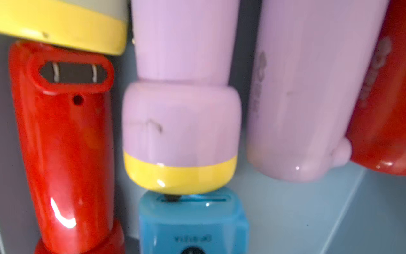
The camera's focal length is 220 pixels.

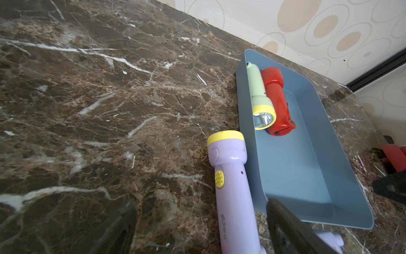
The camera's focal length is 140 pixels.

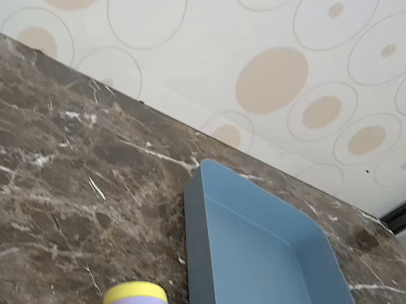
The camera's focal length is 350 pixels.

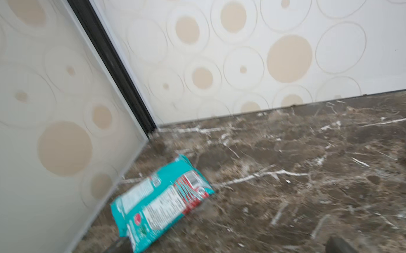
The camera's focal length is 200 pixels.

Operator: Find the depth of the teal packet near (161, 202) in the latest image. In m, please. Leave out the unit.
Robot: 0.332
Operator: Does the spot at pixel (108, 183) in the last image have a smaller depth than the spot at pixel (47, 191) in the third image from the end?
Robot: no
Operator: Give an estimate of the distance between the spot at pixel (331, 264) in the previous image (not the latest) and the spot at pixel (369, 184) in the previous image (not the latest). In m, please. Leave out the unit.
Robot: 0.392
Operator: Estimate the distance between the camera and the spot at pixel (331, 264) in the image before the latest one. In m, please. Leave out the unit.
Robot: 0.448
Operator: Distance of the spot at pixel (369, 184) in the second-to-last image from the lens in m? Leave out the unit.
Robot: 0.799
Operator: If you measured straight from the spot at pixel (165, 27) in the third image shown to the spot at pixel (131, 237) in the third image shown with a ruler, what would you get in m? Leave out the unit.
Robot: 0.296
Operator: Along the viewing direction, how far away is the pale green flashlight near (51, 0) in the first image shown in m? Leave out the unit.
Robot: 0.059
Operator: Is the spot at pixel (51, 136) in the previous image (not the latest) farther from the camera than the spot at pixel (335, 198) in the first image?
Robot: yes
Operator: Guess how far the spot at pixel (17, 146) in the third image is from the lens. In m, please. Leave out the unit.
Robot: 0.296
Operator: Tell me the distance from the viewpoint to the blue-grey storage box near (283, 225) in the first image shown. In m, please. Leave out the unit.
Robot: 0.132
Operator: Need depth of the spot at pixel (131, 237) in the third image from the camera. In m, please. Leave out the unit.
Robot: 0.317
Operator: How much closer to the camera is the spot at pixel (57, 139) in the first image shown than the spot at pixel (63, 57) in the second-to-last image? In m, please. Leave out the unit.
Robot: 0.402
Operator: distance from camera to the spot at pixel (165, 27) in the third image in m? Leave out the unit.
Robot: 0.503
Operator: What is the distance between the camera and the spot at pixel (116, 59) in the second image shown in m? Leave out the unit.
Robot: 0.200
